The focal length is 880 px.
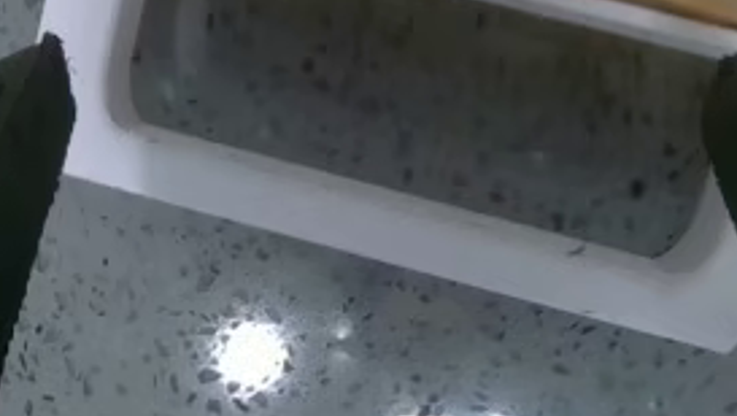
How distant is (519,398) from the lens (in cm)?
20.1

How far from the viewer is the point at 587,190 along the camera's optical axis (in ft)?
0.639

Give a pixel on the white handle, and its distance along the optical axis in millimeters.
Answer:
(408, 203), 170 millimeters

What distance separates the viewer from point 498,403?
0.202 metres

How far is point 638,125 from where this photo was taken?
0.193 m

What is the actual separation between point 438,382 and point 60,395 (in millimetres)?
87

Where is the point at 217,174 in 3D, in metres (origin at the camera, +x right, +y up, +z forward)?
(-0.029, 0.006, 0.164)

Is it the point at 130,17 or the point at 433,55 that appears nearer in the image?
the point at 130,17

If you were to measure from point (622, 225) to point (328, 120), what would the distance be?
0.068 metres

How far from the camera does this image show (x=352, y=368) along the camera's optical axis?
20.1cm

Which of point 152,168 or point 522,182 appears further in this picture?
point 522,182

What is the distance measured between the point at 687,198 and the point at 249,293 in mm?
98

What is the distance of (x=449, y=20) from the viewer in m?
0.191

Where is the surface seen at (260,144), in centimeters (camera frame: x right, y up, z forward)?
(-2.4, 1.4, 19.6)

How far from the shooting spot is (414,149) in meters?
0.195

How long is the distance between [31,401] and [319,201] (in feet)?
0.304

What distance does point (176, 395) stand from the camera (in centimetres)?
20.3
